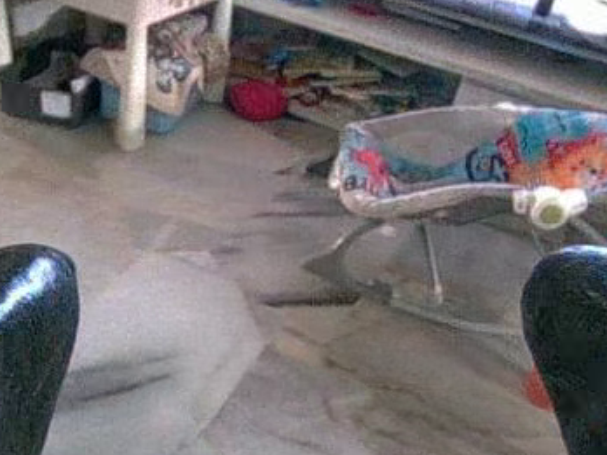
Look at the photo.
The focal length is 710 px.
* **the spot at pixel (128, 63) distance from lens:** 163.3 centimeters.
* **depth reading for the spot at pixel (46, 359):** 8.6 centimeters.
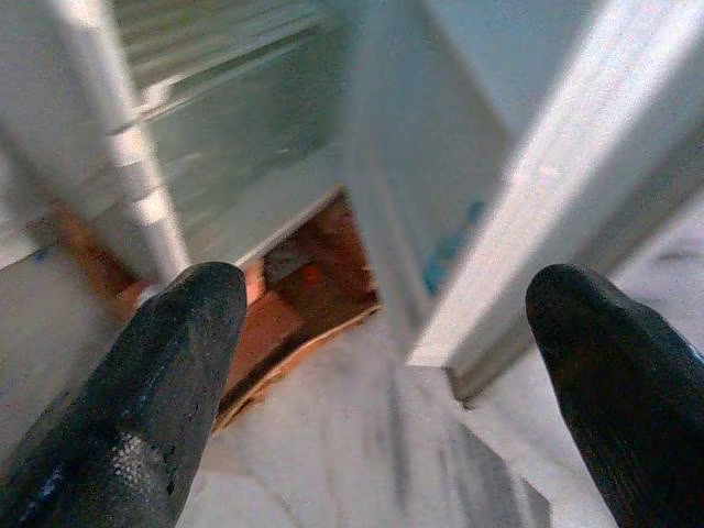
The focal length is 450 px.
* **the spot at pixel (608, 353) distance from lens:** 7.3 centimeters.
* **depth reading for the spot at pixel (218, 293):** 8.5 centimeters.
